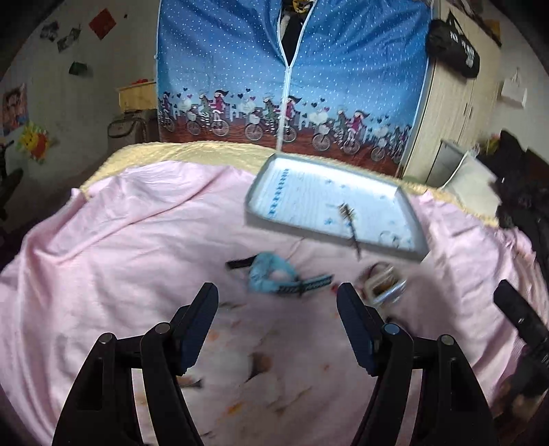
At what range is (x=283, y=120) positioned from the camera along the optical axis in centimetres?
97.9

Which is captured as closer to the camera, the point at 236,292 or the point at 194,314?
the point at 194,314

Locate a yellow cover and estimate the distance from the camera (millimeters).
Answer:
(206, 153), 501 millimeters

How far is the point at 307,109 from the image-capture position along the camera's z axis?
0.926 m

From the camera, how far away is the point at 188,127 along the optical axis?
40.66 inches

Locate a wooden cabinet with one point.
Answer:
(450, 103)

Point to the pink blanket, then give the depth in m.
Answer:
(120, 240), 0.240 m

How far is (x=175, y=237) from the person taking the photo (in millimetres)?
278

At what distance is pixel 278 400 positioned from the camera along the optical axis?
0.141 m

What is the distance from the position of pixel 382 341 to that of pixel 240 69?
3.765 feet

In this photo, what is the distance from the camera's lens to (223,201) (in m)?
0.372

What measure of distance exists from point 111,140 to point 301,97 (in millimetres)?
1192

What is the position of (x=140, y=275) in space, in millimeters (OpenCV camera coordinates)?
(-163, 54, 213)

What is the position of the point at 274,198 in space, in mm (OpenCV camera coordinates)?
(-2, -64, 412)

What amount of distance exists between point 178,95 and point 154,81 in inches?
12.45

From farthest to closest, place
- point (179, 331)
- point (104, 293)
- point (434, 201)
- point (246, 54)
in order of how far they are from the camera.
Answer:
1. point (246, 54)
2. point (434, 201)
3. point (104, 293)
4. point (179, 331)

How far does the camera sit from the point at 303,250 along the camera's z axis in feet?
1.071

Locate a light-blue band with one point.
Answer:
(271, 273)

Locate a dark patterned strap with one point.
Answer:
[309, 286]

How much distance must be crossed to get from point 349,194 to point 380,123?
2.579 ft

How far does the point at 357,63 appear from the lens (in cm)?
73.4

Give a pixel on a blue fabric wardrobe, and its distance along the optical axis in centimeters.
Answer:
(292, 75), 82.2 centimeters
